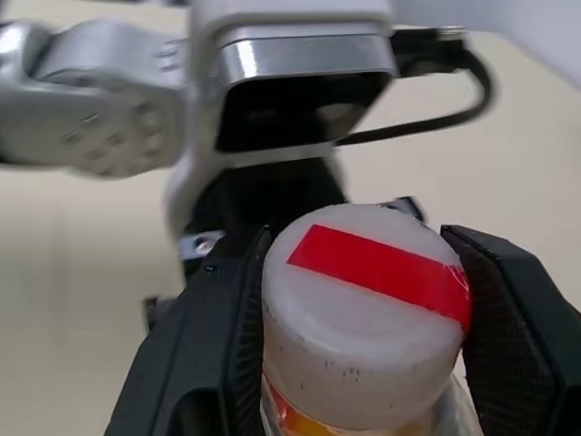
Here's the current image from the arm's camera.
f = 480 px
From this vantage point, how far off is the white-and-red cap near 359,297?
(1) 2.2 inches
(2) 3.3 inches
2
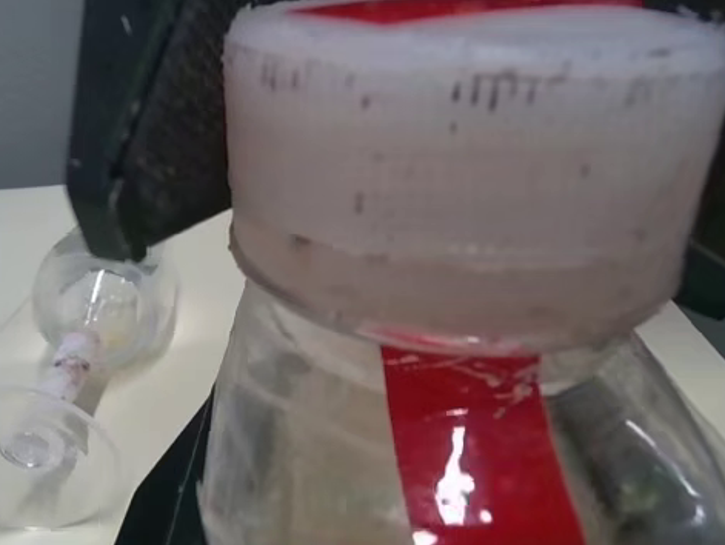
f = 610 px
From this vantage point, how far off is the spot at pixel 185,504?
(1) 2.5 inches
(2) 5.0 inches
1
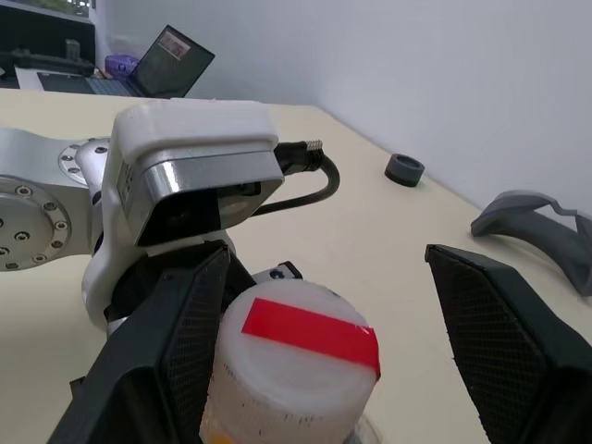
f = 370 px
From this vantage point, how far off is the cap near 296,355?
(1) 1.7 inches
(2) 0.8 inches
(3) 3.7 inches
3
